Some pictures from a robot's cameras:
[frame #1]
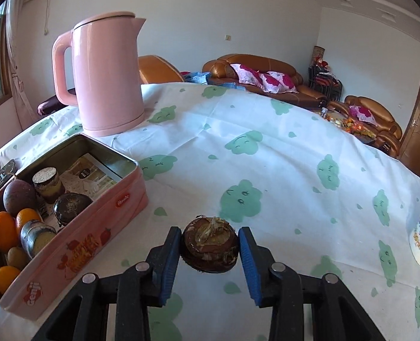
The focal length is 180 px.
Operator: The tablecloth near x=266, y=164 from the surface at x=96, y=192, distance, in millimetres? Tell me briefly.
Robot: About 228 millimetres, straight-line.
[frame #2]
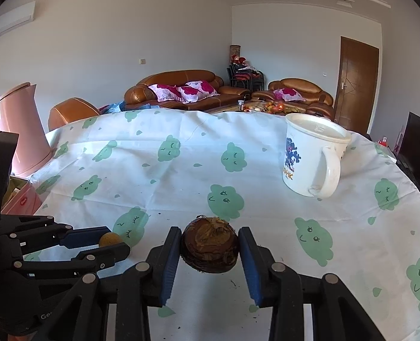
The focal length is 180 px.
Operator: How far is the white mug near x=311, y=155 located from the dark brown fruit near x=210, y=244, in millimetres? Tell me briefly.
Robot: roughly 169 millimetres
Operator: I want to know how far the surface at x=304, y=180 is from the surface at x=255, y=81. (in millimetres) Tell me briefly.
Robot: Somewhere around 3937 millimetres.
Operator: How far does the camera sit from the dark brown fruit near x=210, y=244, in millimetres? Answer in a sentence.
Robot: It's about 102 millimetres away.
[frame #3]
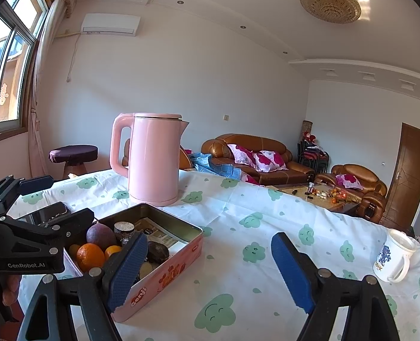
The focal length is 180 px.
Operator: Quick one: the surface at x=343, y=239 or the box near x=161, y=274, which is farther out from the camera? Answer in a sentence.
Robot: The surface at x=343, y=239 is more distant.
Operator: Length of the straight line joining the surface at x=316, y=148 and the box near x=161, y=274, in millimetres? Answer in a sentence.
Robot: I'd say 4189 millimetres.
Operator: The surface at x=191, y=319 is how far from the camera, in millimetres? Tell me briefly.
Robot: Maybe 165 millimetres.
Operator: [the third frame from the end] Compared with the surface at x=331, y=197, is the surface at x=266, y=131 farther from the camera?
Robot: yes
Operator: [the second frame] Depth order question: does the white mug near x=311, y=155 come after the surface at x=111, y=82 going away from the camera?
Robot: no
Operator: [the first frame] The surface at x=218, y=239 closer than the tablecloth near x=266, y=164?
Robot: yes
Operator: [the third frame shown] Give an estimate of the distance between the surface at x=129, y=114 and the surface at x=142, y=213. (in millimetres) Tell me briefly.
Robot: Best guess: 247 millimetres.
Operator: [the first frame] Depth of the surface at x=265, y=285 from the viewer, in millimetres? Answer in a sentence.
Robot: It's 65 millimetres away.
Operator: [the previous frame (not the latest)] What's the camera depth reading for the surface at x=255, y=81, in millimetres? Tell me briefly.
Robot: Somewhere near 3542 millimetres.
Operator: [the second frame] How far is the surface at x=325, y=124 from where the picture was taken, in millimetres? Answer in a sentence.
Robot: The depth is 236 millimetres.
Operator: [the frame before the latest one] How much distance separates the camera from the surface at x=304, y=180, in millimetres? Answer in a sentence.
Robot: The camera is 221 millimetres from the surface at x=304, y=180.
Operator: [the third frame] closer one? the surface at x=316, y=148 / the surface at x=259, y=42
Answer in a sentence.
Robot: The surface at x=259, y=42 is in front.
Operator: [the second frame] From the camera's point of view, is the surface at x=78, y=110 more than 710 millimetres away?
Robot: yes
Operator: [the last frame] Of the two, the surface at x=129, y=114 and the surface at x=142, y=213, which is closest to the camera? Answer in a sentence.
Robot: That's the surface at x=142, y=213.
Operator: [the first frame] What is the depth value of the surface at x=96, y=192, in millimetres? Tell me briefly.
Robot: 187 millimetres or so.
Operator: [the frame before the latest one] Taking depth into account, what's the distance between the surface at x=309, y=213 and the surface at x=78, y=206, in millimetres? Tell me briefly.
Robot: ~316 millimetres
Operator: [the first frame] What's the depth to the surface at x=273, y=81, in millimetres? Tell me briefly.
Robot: About 2292 millimetres from the camera.
